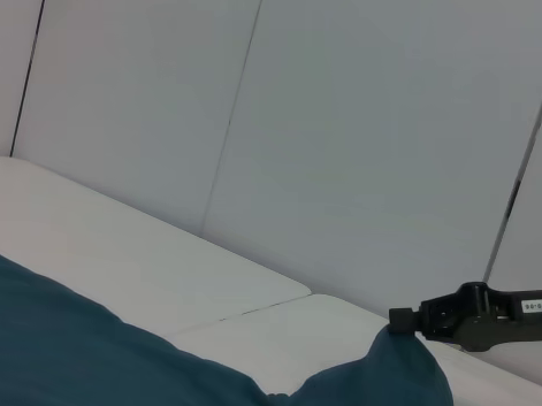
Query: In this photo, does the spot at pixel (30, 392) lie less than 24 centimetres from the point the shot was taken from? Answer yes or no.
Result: No.
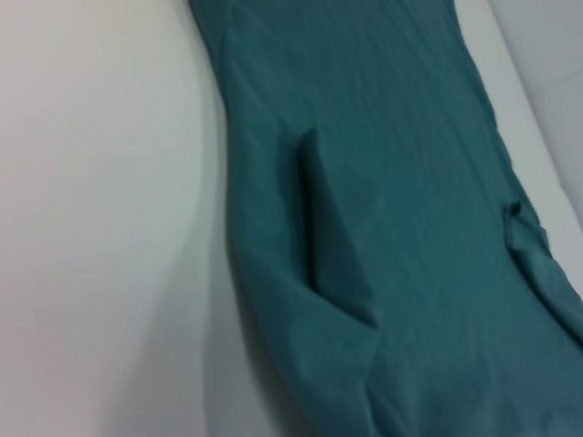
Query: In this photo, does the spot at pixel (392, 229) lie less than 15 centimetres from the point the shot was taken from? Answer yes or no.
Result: No.
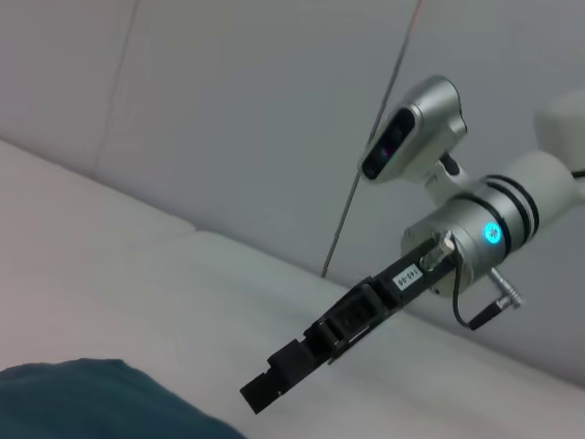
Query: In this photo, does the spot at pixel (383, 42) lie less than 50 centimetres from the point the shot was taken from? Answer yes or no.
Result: No.
